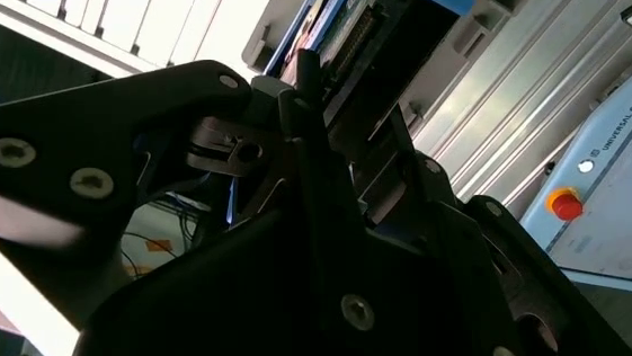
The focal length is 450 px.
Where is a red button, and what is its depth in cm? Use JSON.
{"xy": [566, 205], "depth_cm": 49.1}
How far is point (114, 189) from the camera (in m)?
0.07
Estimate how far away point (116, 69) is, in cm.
48.6
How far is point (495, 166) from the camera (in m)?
0.53
